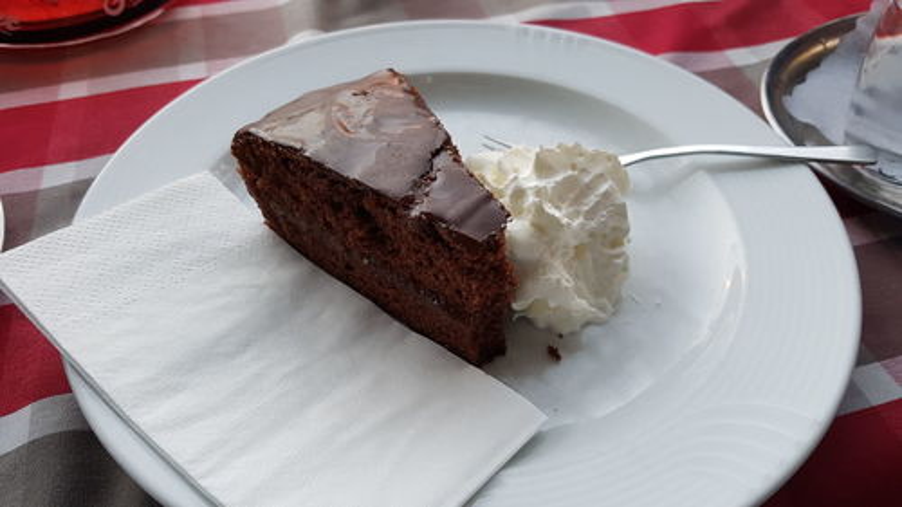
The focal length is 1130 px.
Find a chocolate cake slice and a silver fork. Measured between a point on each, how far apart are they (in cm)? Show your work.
Chocolate cake slice: at (385, 208), depth ≈ 36.2 cm
Silver fork: at (742, 152), depth ≈ 40.0 cm
Gap in the image plane ≈ 12.6 cm
Depth gap = 40.0 - 36.2 = 3.8 cm
Distance = √(gap in the image plane² + depth gap²) = √(12.6² + 3.8²) = 13.2 cm
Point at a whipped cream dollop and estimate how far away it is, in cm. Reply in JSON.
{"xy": [561, 230], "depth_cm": 36.8}
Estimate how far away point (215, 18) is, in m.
0.51
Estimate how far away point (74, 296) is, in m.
0.36
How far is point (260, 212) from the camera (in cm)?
40.9
